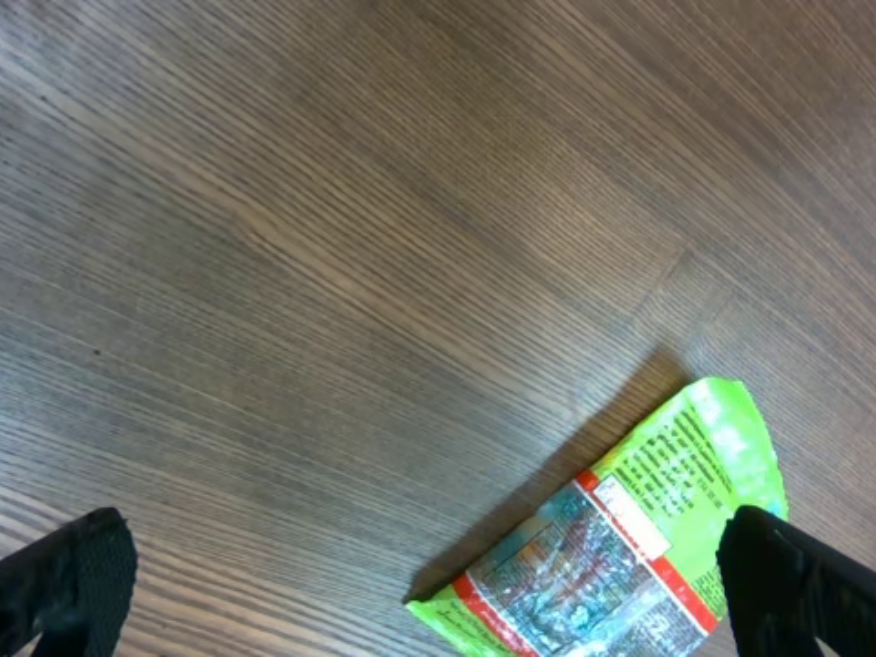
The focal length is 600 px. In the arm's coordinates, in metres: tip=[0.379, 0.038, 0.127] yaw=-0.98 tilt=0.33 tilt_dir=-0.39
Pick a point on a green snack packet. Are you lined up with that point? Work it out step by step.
Green snack packet: at (621, 546)
Where the gripper would land: (328, 320)
Gap right in the image ≈ 0.128 m
Gap up in the image ≈ -0.111 m
Image right, in the arm's axes = (cos(yaw), sin(yaw)) = (cos(-0.98), sin(-0.98)) = (0.557, -0.830)
Image up, in the arm's axes = (-sin(yaw), cos(yaw)) = (0.830, 0.557)
Move = gap right × image right + gap up × image up = 0.128 × (0.557, -0.830) + (-0.111) × (0.830, 0.557) = (-0.021, -0.168) m
Target = tip + move = (0.379, 0.038) + (-0.021, -0.168) = (0.358, -0.130) m
Distance to move = √((-0.021)² + (-0.168)²) = 0.169 m
Lined up (within 0.02 m)? 0.169 ≥ 0.02, so no
